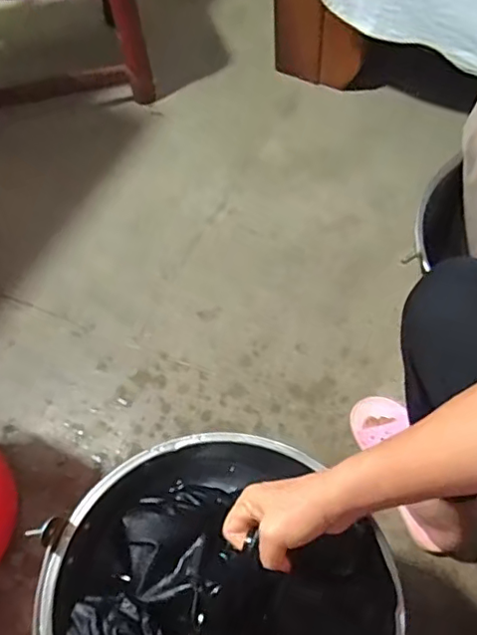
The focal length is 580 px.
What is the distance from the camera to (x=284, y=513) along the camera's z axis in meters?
0.448

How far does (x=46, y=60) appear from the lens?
138.7 cm

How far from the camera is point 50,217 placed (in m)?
1.080

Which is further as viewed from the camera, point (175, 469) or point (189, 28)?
point (189, 28)

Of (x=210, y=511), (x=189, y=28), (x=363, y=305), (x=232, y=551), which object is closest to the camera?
(x=232, y=551)

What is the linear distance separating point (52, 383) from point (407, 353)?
2.043 feet

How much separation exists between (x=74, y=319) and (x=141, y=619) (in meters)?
0.573

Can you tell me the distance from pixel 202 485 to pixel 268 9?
105.1 centimetres

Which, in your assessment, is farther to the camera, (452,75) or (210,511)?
(452,75)

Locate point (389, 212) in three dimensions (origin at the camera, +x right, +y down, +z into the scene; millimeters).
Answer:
(277, -181, 1097)

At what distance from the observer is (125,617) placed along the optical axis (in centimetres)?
51.8

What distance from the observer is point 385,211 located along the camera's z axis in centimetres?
110.1

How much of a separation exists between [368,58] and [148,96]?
417 millimetres

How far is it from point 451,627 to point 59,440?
63.5 cm

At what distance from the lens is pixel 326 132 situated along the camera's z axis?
119.5 centimetres

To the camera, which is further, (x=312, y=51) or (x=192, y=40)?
(x=192, y=40)

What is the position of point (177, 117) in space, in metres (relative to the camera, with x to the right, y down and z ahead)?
(-0.115, -0.369, 1.196)

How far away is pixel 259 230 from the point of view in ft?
3.504

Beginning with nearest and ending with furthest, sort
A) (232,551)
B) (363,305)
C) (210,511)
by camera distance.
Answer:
(232,551), (210,511), (363,305)

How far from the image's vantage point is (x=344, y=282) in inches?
40.34

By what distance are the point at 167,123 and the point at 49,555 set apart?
872mm

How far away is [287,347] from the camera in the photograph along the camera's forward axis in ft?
3.130

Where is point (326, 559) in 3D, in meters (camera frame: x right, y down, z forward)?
(0.075, 0.211, 0.476)
